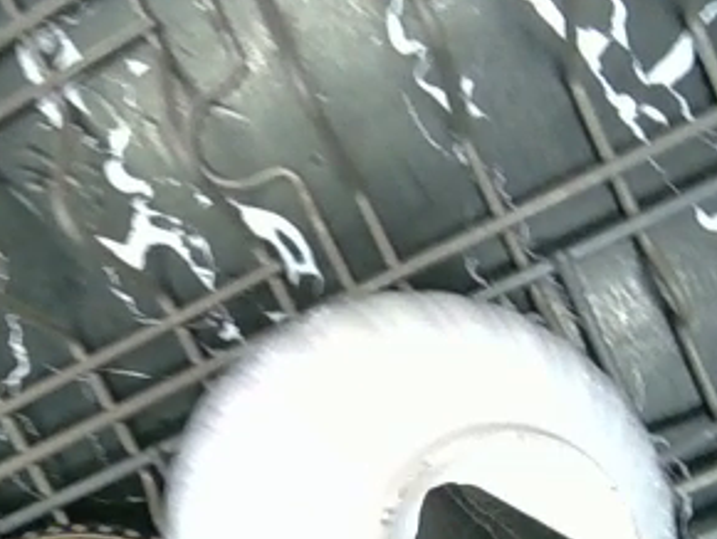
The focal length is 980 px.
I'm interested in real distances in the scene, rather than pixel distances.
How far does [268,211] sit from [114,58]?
2.22 inches

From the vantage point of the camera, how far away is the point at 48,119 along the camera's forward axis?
0.256 meters

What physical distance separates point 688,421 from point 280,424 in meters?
0.122

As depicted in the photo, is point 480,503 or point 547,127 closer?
point 480,503

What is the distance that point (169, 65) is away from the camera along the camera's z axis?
0.834 ft

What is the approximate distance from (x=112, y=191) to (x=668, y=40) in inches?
5.59

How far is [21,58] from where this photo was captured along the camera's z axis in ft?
0.834

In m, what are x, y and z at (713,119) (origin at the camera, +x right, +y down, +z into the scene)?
(0.083, -0.035, 0.255)

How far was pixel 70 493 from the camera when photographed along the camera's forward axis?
261 mm

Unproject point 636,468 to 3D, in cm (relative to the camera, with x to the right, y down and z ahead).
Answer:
(5.5, 4.1, 20.4)

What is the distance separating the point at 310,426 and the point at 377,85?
9.9 centimetres

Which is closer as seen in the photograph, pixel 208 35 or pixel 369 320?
pixel 369 320

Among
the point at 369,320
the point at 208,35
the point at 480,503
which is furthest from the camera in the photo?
the point at 208,35

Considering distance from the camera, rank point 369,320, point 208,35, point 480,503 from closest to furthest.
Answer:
1. point 480,503
2. point 369,320
3. point 208,35

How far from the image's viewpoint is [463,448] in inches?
7.16

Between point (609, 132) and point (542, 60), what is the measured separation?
0.079 ft

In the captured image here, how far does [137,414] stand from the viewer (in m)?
0.266

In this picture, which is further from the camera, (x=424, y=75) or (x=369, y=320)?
(x=424, y=75)

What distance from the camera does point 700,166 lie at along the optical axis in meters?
0.259

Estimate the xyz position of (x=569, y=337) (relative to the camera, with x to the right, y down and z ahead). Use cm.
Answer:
(5.3, 1.8, 26.3)

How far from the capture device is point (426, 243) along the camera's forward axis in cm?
26.1

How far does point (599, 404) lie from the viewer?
0.208 m

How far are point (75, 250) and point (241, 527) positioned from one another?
10.4cm
